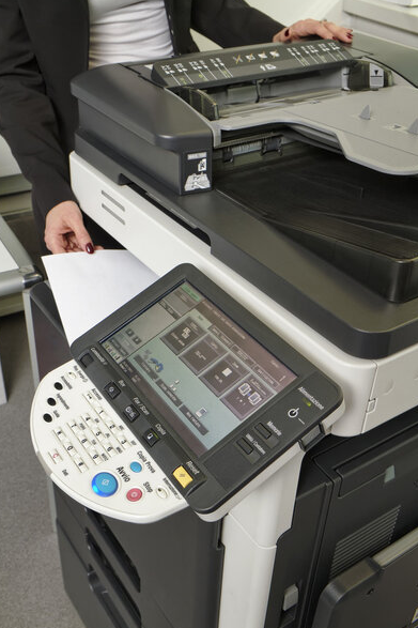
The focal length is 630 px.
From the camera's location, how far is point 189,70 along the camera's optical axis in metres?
0.80

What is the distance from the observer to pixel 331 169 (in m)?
0.74

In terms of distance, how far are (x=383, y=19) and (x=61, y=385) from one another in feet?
5.96

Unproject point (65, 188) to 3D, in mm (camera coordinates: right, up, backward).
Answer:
(-220, 192, -966)

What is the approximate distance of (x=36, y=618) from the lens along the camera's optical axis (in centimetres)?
120

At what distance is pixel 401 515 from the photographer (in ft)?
2.30

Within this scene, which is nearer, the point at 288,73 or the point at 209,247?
the point at 209,247

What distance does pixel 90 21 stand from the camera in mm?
1100

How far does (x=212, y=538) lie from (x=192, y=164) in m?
0.38

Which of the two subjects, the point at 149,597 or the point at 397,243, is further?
the point at 149,597

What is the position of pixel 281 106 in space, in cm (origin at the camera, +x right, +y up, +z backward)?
(9, 25, -77)

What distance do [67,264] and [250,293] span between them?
313mm

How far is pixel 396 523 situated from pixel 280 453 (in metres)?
0.29

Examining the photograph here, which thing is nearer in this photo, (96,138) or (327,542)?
(327,542)

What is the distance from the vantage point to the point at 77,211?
0.89m

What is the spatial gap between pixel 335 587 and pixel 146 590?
0.28m

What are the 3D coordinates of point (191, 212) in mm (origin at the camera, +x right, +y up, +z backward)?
(-18, 104, -645)

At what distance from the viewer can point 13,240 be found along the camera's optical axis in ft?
4.67

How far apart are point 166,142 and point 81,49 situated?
1.75ft

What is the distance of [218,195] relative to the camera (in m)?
0.68

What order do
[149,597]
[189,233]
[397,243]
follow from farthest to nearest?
[149,597] > [189,233] > [397,243]

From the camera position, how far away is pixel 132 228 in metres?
0.74

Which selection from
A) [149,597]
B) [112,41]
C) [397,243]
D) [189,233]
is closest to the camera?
[397,243]
